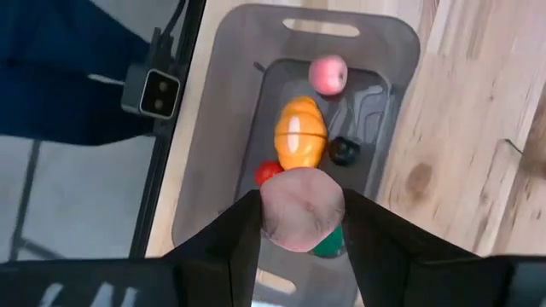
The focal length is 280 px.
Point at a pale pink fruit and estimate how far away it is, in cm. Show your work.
Position in the image: (328, 71)
Edge pixels: (328, 55), (328, 95)
Span in pixels = 95 - 55 = 40 px
True span ≈ 3.2 cm
Distance = focal length · true span / span in pixels = 280 · 3.2 / 40 = 22.4 cm
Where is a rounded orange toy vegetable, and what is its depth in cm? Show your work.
Position in the image: (300, 129)
Edge pixels: (274, 135), (326, 129)
Span in pixels = √((326 - 274)² + (135 - 129)²) = 52 px
True span ≈ 4.5 cm
Distance = focal length · true span / span in pixels = 280 · 4.5 / 52 = 24.2 cm
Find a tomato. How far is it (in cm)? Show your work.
Position in the image: (266, 170)
Edge pixels: (254, 178), (278, 163)
Span in pixels = √((278 - 254)² + (178 - 163)²) = 28 px
True span ≈ 2.6 cm
Distance = focal length · true span / span in pixels = 280 · 2.6 / 28 = 26.0 cm
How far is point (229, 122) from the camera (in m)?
0.269
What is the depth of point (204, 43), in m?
0.301
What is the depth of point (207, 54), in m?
0.299
